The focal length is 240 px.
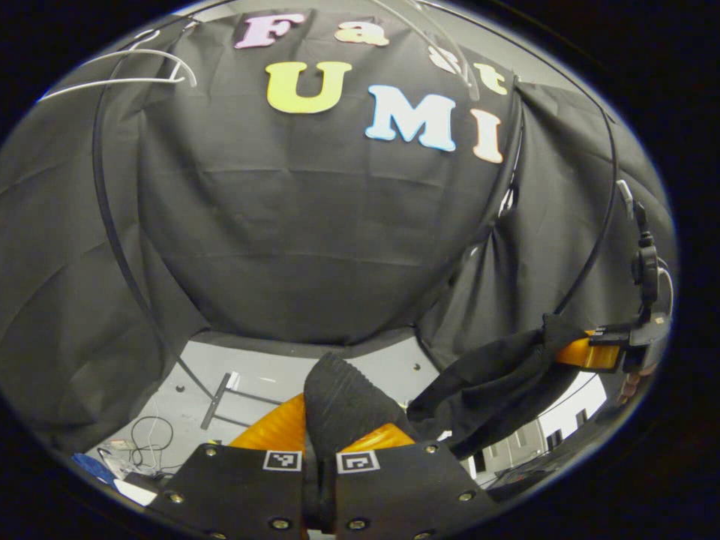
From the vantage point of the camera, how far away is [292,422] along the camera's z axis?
94mm

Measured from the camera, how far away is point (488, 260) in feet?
2.055

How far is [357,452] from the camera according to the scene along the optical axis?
6.8 cm

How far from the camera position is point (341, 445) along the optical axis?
0.074 meters

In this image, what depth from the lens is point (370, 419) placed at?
0.301 feet
